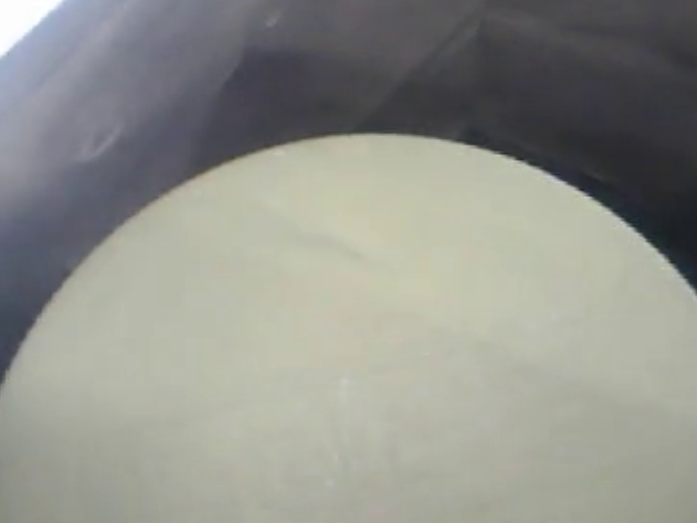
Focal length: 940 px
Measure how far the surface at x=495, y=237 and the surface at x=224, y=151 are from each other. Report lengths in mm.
96 millimeters
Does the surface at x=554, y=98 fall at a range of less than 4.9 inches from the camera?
nope
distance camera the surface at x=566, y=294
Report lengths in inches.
3.4 inches
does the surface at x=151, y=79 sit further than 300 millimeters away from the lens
nope
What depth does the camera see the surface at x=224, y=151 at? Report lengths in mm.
174 millimeters
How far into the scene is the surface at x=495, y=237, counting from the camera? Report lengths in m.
0.087 meters
